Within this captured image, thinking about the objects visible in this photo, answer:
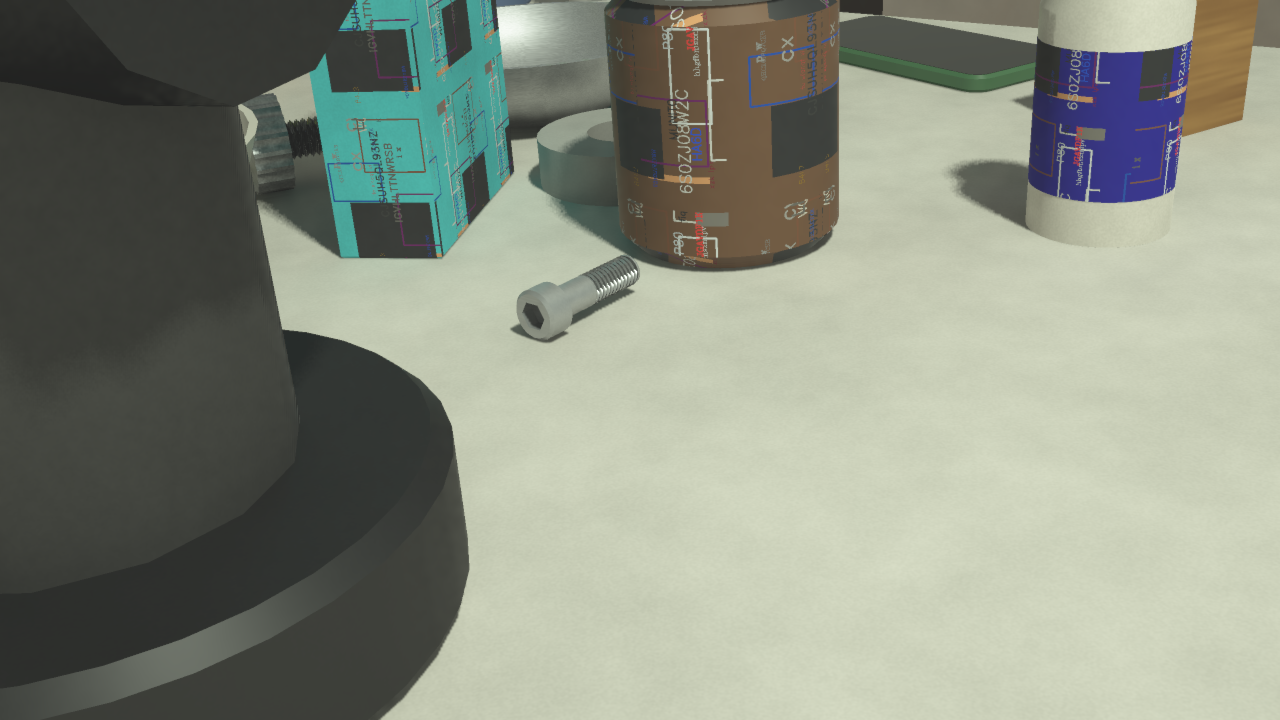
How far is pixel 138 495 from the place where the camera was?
0.220 meters

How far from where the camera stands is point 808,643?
9.81 inches

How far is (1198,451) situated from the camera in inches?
11.94

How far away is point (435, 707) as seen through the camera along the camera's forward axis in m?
0.239

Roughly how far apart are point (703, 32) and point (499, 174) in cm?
14.7

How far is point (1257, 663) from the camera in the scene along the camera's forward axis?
23.6 cm

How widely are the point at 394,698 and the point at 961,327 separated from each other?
0.661ft

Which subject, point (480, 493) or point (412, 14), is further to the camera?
point (412, 14)

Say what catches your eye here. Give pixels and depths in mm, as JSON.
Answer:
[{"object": "bolt", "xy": [568, 299], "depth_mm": 379}]

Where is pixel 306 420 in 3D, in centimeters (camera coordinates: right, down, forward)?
(-6.8, 1.2, 26.9)

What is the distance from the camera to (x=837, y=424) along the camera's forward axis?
0.326 metres

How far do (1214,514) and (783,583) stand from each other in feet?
0.311

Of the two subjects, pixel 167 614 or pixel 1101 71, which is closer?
pixel 167 614

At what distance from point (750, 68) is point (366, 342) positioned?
0.140m

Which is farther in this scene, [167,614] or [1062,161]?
[1062,161]

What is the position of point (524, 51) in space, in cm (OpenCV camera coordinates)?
(-5.9, -15.7, 66.8)

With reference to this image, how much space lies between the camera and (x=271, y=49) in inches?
8.05

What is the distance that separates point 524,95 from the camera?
0.553 m
